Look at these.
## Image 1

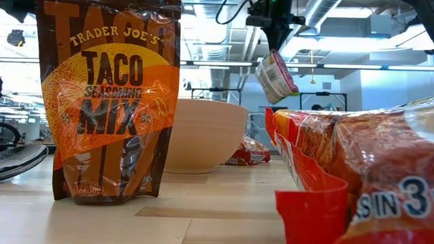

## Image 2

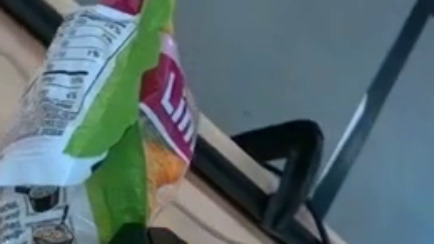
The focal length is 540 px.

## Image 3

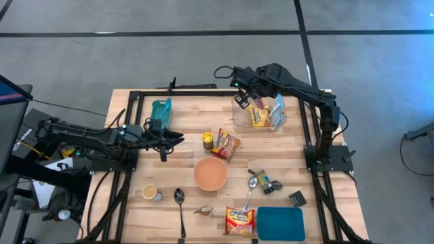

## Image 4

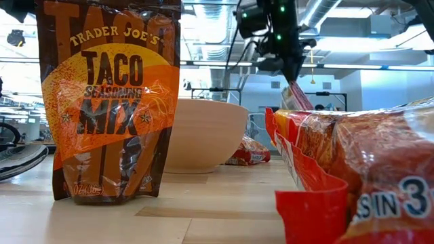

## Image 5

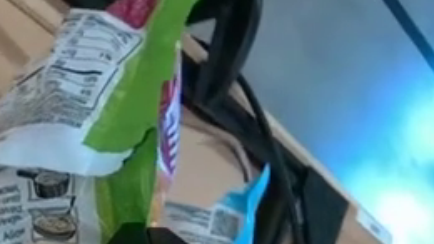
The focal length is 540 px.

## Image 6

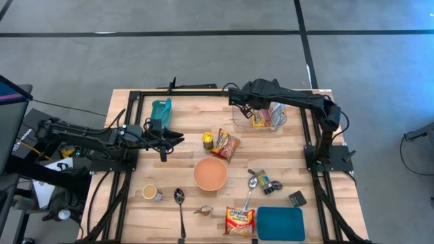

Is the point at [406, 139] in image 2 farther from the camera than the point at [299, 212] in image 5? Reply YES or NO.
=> YES
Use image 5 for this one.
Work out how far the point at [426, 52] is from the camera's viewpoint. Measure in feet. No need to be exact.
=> 8
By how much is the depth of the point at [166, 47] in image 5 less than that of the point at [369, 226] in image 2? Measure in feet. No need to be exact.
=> 5
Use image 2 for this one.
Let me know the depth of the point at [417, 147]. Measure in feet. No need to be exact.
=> 6
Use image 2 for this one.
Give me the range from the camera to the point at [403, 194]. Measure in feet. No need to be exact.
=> 6
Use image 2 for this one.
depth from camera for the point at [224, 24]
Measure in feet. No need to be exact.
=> 5
